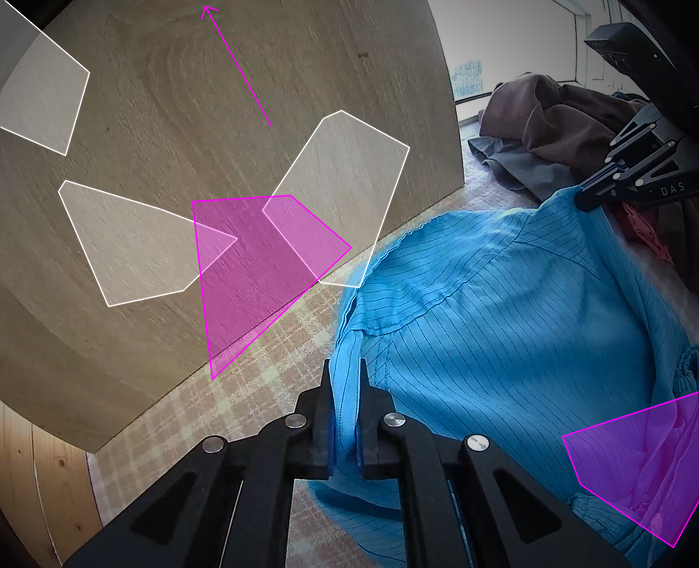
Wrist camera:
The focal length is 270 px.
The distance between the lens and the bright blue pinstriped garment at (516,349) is 0.129 m.
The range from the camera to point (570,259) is 0.136 m.
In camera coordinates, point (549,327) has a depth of 0.129 m.
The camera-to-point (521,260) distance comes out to 0.149 m.
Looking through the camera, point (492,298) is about 0.148 m away.
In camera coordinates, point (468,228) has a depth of 0.179 m.
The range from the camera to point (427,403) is 0.125 m.
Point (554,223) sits 0.140 m from the camera.
